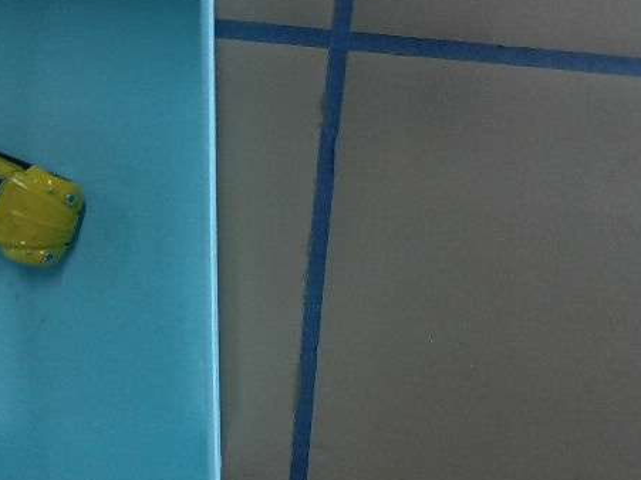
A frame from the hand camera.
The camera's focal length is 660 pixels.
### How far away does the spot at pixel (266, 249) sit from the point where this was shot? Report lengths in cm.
Depth: 36.2 centimetres.

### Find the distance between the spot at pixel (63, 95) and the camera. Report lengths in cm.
34.2 centimetres or so.

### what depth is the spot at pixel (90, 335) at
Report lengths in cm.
35.8 centimetres.

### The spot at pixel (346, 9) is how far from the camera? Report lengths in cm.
Looks like 35.0 centimetres.

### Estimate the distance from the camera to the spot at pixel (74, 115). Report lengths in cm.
34.3 centimetres, roughly.

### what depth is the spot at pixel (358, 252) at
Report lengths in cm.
Approximately 36.6 centimetres.

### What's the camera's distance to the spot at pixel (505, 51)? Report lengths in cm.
The depth is 35.8 centimetres.

